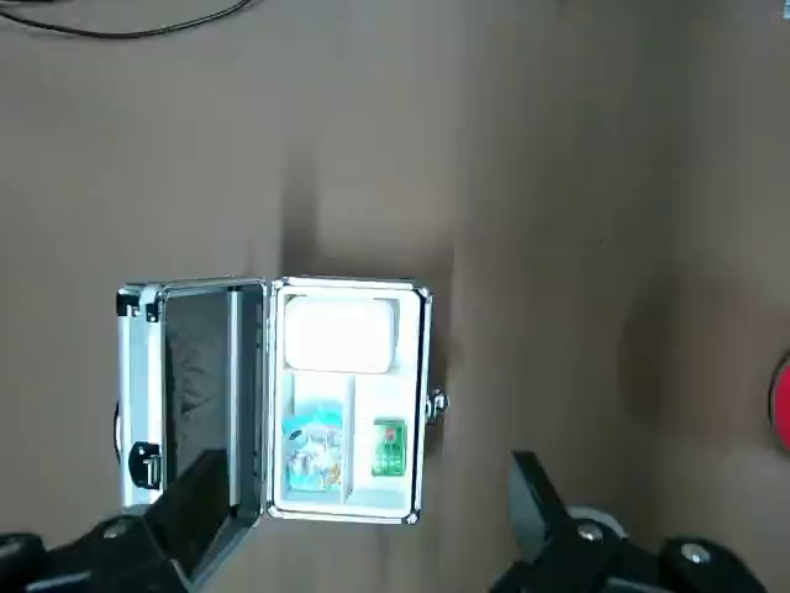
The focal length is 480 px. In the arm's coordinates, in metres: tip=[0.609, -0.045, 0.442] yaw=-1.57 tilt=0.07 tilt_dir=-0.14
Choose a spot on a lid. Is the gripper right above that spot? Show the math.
Lid: pixel (190, 334)
Spot straight below the gripper: (391, 333)
Offset right in the image ≈ -0.167 m
Offset up in the image ≈ 0.010 m
Image right, in the arm's axes = (cos(yaw), sin(yaw)) = (cos(-1.57), sin(-1.57)) = (0.001, -1.000)
Image up, in the arm's axes = (-sin(yaw), cos(yaw)) = (1.000, 0.001)
Move = offset right * image right + offset up * image up = -0.167 * (0.001, -1.000) + 0.010 * (1.000, 0.001) = (0.010, 0.167) m
Target = tip + move = (0.609, -0.045) + (0.010, 0.167) = (0.619, 0.122) m
Distance to move = sqrt(0.010^2 + 0.167^2) = 0.167 m
Lined up (within 0.02 m)? 0.167 >= 0.02, so no
